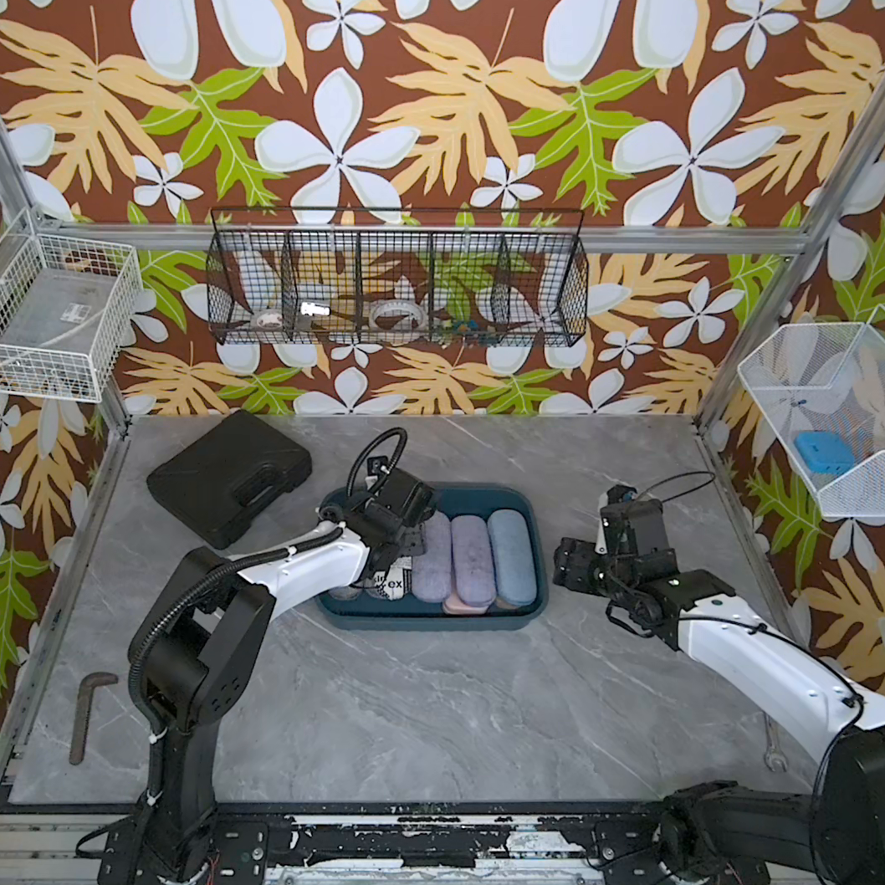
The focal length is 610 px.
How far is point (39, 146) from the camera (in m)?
0.856
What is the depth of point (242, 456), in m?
1.085
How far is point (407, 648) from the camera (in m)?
0.926
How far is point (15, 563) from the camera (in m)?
0.921
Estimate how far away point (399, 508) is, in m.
0.748
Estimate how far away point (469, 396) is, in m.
1.233
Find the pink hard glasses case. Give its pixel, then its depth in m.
(454, 605), 0.935 m
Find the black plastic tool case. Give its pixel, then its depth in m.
(228, 473), 1.070 m
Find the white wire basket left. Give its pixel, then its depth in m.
(47, 315), 0.864 m
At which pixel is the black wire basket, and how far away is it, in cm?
(289, 275), 97.8 cm
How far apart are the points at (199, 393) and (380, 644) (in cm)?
63.5
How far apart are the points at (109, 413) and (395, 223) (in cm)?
68.3
